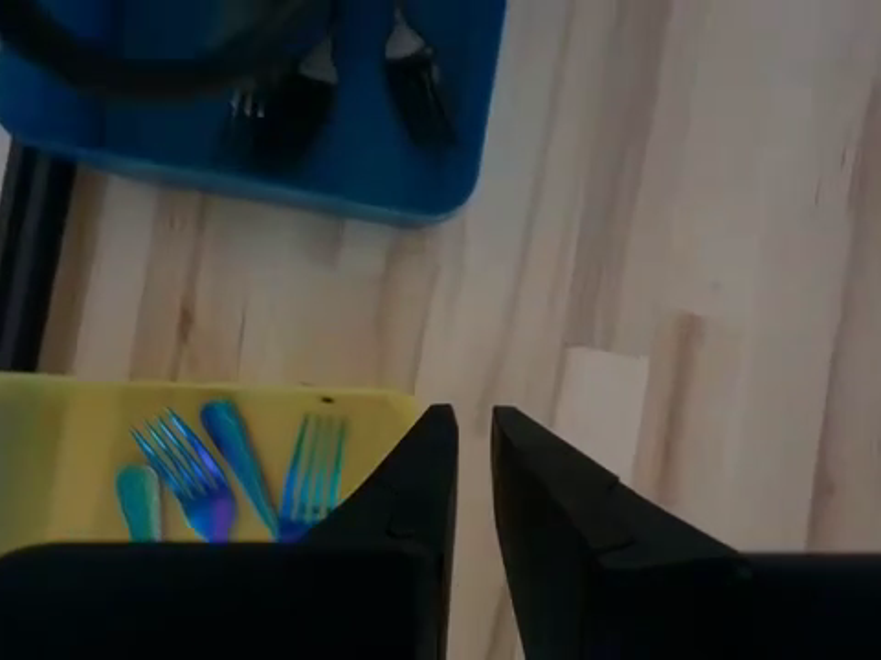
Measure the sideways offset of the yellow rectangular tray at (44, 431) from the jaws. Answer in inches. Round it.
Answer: 8 to the left
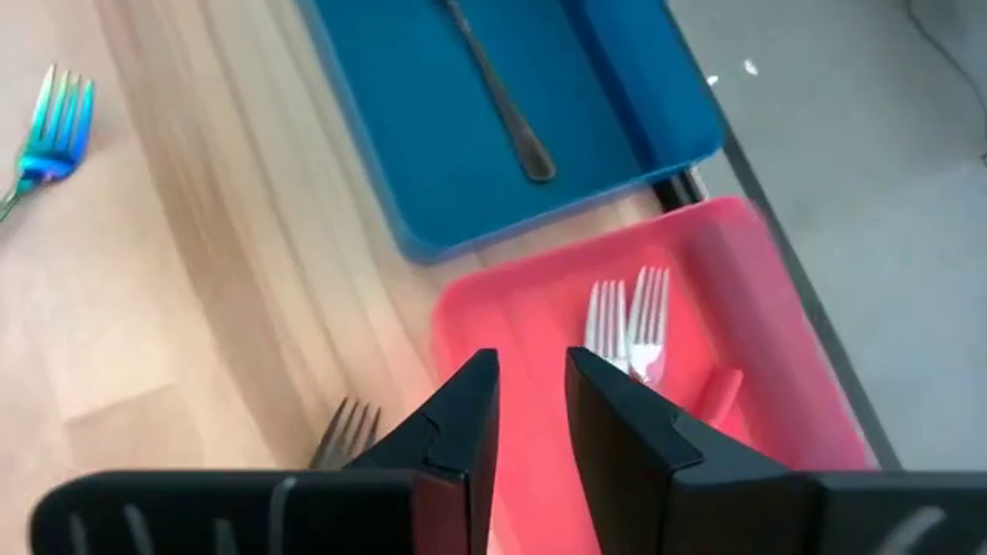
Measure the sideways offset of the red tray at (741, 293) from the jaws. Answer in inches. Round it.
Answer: 5 to the right
